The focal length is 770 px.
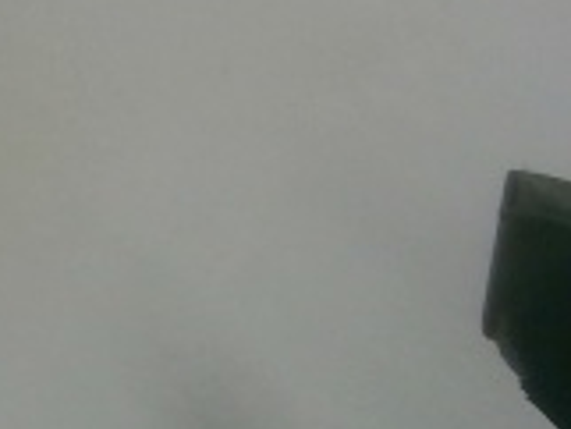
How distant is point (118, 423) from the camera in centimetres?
17.5

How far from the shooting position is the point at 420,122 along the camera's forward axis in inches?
9.23

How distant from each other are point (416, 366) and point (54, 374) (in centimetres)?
8.4

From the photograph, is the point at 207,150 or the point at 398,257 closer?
the point at 398,257

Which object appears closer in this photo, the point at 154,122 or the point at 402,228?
the point at 402,228

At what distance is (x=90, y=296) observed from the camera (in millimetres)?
196

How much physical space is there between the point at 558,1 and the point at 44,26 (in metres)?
0.175

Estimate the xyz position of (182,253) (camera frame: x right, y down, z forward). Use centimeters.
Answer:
(-2.8, 1.0, 20.4)

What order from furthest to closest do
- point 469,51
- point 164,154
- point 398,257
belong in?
1. point 469,51
2. point 164,154
3. point 398,257

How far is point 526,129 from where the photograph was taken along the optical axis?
23.2cm

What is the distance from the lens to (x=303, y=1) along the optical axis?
274 millimetres

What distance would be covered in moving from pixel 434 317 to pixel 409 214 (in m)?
0.031

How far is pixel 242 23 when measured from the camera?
267mm

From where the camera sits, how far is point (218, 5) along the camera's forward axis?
0.273 m

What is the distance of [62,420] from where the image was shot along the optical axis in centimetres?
17.4

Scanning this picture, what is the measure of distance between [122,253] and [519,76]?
0.131 metres

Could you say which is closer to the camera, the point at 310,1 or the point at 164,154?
the point at 164,154

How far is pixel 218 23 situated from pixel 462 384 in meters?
0.147

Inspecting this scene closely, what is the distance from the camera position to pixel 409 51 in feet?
0.835

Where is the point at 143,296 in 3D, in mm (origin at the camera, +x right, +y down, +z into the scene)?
(-37, 21, 196)

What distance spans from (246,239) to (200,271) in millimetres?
16

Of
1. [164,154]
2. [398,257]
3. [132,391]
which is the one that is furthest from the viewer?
[164,154]

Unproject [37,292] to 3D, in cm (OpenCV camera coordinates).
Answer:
(-6.5, 2.1, 19.6)
